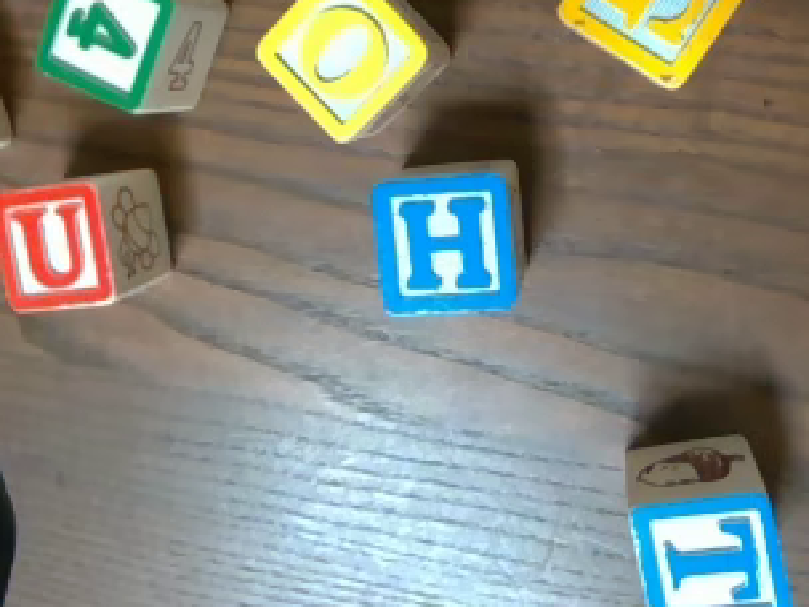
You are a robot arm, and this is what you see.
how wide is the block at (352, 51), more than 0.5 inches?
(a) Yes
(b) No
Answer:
(a) Yes
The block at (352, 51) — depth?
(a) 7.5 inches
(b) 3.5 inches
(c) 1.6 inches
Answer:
(a) 7.5 inches
